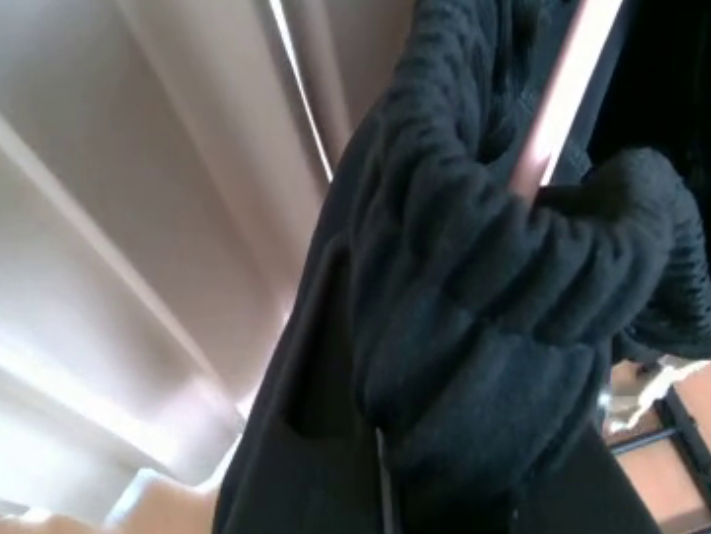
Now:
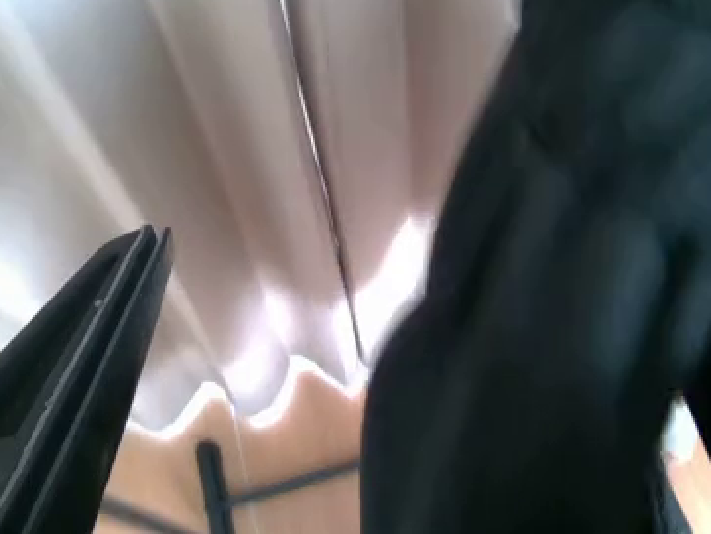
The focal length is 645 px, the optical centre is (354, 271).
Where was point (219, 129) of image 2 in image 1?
[232, 179]
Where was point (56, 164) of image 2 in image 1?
[59, 228]
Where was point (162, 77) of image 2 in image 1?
[165, 129]
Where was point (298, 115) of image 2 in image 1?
[317, 158]
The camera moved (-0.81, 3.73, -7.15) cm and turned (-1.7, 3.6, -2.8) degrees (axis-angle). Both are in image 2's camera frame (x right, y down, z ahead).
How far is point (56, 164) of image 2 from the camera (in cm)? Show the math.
Match in image 1: (59, 228)
Lens distortion: small
Corrected for the turn = (59, 228) rotated by (1.7, -3.6, 2.8) degrees = (11, 191)
Parallax in x = 11 - 56 = -45 px
Pixels from centre = 11 - 354 = -343 px
Depth = (focal length * move right - pixels from centre * move ahead) / parallax = (645 * (-0.81) - (-343) * (-7.15)) / (-45) = (-522.45 - 2452.45) / (-45) = -2974.9 / (-45) = 66.1 cm
